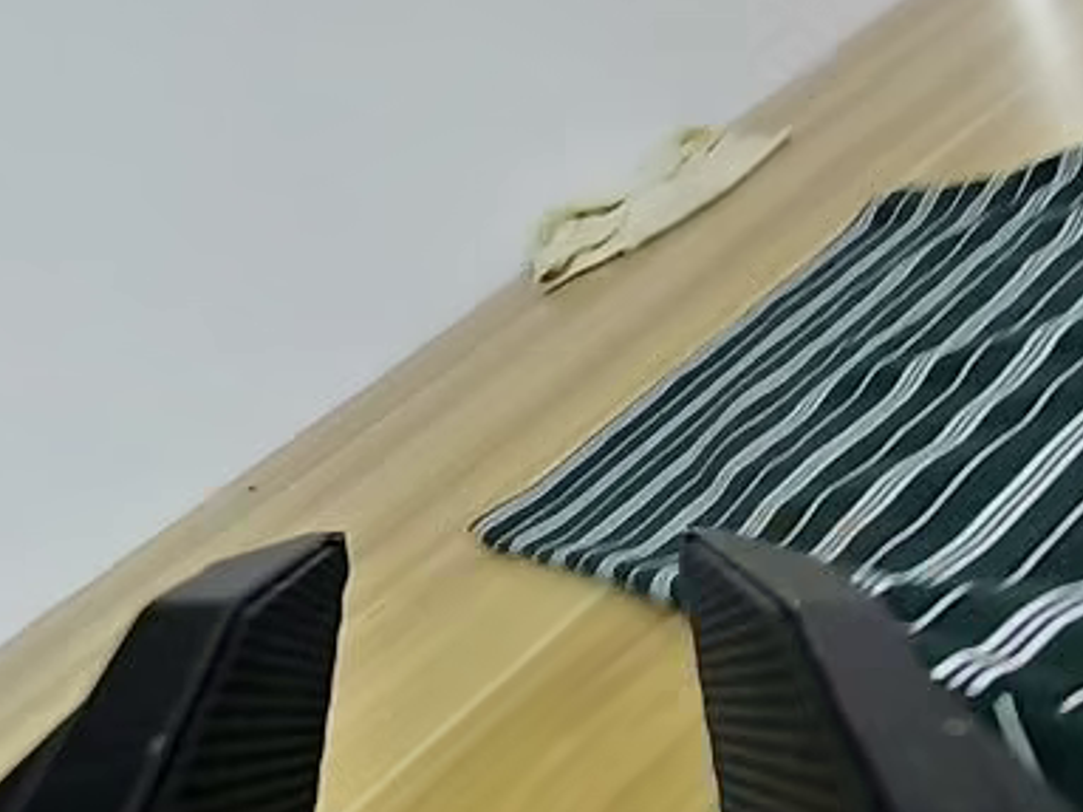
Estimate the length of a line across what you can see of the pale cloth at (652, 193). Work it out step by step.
Real size ≈ 19.8 cm
Edges: (532, 269), (747, 134)
Size in the image = √((747 − 532)² + (269 − 134)²) = 254 px
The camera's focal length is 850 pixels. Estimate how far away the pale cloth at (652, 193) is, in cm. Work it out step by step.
Distance = focal length × real size ÷ size in the image = 850 × 19.8 ÷ 254 = 66.3 cm
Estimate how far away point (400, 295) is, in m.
0.699
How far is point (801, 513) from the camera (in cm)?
25.5
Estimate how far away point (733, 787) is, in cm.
8.4
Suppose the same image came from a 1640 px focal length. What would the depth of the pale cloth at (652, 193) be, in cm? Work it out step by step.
Distance = focal length × real size ÷ size in the image = 1640 × 19.8 ÷ 254 = 127.8 cm
